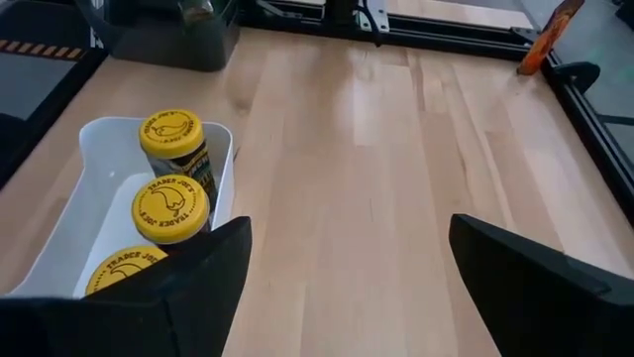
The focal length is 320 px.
1. In the wrist camera image, what side-to-side and up-down translation aligns the tool tip with the yellow cap @ [170, 130] (mm)?
Approximately 126 millimeters to the left and 1 millimeter up.
2. Tell me the sideways distance I'd have to cover to line up with the yellow-capped spice jar @ [170, 203]. (in mm)
108 millimeters to the left to line up with the yellow-capped spice jar @ [170, 203].
3. Along the direction of approach, how far does the yellow-capped spice jar @ [170, 203] lie ahead of the tips (mm)?
Estimated 101 millimeters.
4. if the hand moves 80 millimeters straight ahead, does it still fall short of the yellow cap @ [170, 130]
Write 1 for yes and 0 for no.
1
